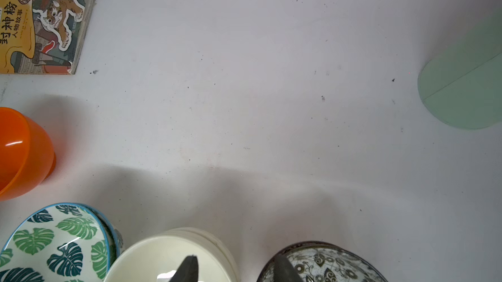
[request] how much distance between gripper fingers and the orange bowl near (x=7, y=156)
No need to be exact. Say it as you would aloud.
[reply] Thirty-six centimetres.
[request] Tell me the sideways offset of the floral bowl near (x=59, y=253) relative to the end effector. No need to be exact. Say it as you would aloud.
[reply] Left by twenty centimetres.
[request] Along the line the hand is pointing, how far ahead of the fingertips does the floral bowl near (x=59, y=253) lie? No need to be exact. Say it as you would aloud.
[reply] Nine centimetres.
